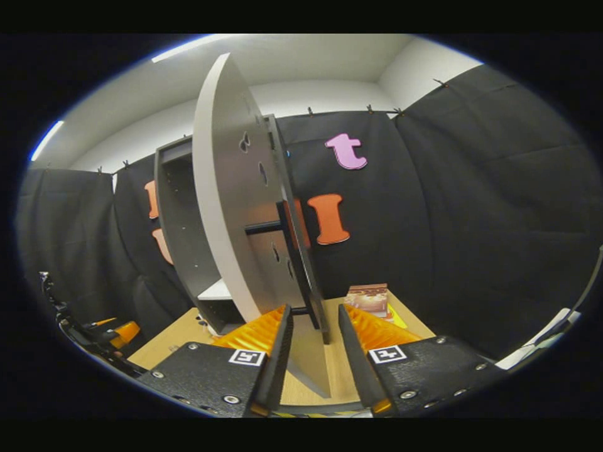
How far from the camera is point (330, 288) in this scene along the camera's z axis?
45.24 inches

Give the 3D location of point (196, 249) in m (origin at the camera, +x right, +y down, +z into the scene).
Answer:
(-0.385, 0.095, 0.654)

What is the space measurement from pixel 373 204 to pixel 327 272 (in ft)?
1.739

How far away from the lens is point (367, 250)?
3.672ft

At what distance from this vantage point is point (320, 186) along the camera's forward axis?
112.9cm

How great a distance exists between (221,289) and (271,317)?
61.7cm

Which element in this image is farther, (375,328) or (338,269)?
(338,269)

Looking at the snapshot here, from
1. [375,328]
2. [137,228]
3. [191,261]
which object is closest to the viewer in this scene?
[375,328]

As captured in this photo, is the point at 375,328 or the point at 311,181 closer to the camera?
the point at 375,328

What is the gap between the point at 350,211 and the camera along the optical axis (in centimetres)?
112.2

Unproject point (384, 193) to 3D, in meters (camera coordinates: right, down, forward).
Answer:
(0.491, -0.226, 1.107)

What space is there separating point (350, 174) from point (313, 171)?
225mm

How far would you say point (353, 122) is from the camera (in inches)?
45.22

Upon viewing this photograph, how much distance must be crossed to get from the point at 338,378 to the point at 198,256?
69.2 cm

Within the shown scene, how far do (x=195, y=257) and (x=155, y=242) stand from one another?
732 mm

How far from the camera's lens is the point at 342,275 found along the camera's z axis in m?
1.138

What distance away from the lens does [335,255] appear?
3.722ft

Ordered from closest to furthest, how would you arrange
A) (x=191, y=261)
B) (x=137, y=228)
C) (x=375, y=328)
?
(x=375, y=328)
(x=191, y=261)
(x=137, y=228)

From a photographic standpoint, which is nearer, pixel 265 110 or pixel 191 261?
pixel 191 261

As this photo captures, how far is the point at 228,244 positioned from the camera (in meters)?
0.123

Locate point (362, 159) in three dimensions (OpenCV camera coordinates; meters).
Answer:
(0.369, -0.470, 1.126)

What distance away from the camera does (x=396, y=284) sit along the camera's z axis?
3.631ft

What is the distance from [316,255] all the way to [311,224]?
0.205 meters
